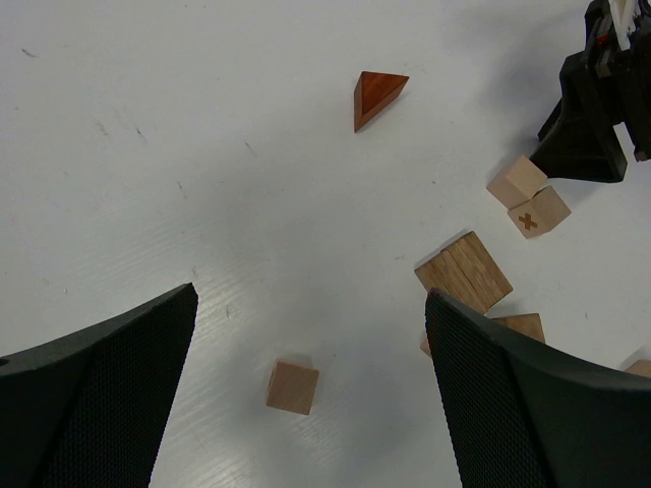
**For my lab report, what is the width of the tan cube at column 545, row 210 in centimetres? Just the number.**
2.9

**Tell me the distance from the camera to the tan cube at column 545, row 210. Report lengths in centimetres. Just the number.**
33.0

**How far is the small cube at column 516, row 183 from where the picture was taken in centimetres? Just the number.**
33.2

